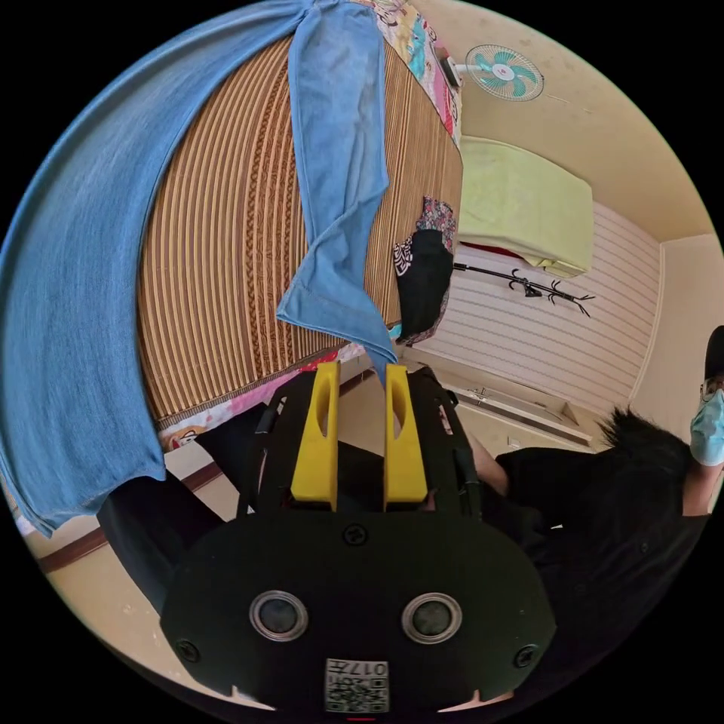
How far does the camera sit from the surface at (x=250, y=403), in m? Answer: Its depth is about 0.300 m.
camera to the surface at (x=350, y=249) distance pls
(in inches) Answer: Somewhere near 14.2 in.
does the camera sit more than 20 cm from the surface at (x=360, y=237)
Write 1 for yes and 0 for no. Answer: 1
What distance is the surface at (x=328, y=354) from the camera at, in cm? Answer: 42.4 cm, roughly.
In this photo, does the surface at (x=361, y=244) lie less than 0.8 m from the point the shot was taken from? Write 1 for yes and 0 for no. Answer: 1
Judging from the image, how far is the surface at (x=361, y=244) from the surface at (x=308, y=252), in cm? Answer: My estimate is 14.9 cm.
